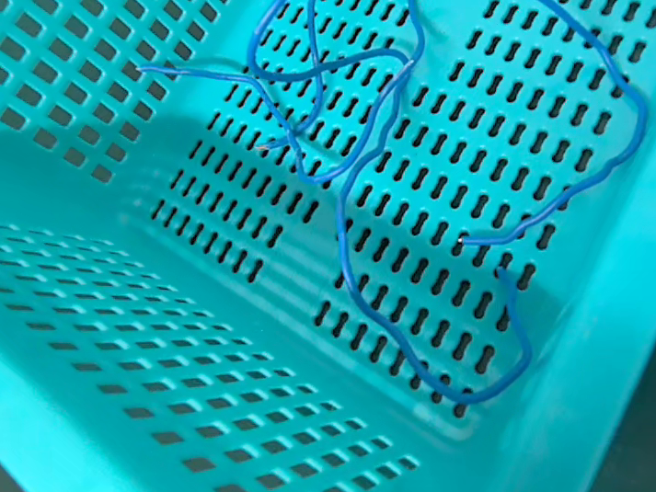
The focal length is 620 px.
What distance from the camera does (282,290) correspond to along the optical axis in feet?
0.817

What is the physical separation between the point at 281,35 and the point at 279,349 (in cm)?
14.5

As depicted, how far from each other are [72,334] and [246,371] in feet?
0.166

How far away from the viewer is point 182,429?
15.4 cm

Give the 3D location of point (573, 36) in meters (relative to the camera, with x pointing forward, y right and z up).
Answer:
(0.229, 0.097, 0.077)

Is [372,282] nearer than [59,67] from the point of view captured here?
Yes

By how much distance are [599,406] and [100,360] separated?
0.417 feet

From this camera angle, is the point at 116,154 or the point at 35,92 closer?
the point at 35,92

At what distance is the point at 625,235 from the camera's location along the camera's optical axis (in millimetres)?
101

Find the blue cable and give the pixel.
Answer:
[342,226]

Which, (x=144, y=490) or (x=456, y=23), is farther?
(x=456, y=23)

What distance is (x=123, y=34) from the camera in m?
0.277

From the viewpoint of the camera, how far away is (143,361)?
0.181m

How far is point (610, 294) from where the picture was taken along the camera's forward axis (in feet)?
0.327

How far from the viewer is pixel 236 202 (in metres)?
0.273

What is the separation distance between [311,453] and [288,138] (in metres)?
0.136

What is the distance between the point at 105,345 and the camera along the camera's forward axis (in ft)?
0.600

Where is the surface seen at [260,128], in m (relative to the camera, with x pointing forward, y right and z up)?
(0.282, -0.028, 0.050)
